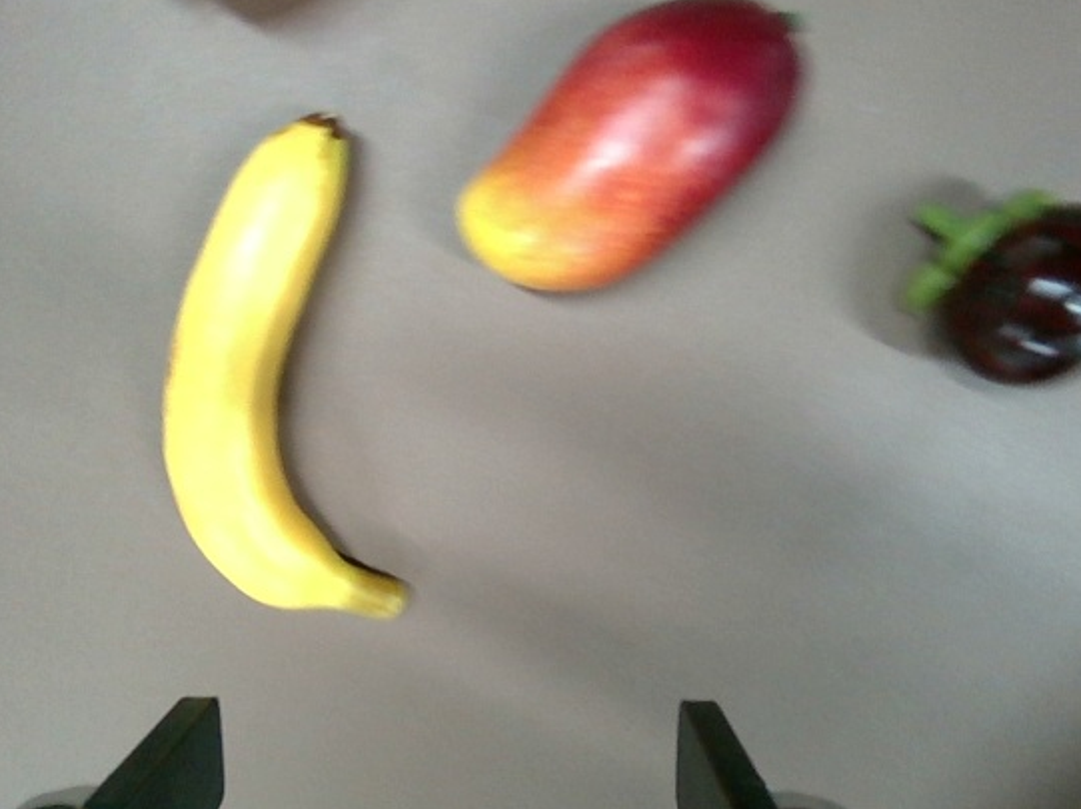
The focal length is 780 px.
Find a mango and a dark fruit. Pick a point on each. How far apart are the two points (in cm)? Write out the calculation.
Mango: pixel (632, 144), depth ≈ 23.6 cm
Dark fruit: pixel (1034, 300), depth ≈ 24.6 cm
Offset in the image plane ≈ 13.8 cm
Depth offset = 24.6 - 23.6 = 1.0 cm
Total distance = √(offset in the image plane² + depth offset²) = √(13.8² + 1.0²) = 13.8 cm
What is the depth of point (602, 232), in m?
0.248
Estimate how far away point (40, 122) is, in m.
0.297
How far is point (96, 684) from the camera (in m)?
0.349
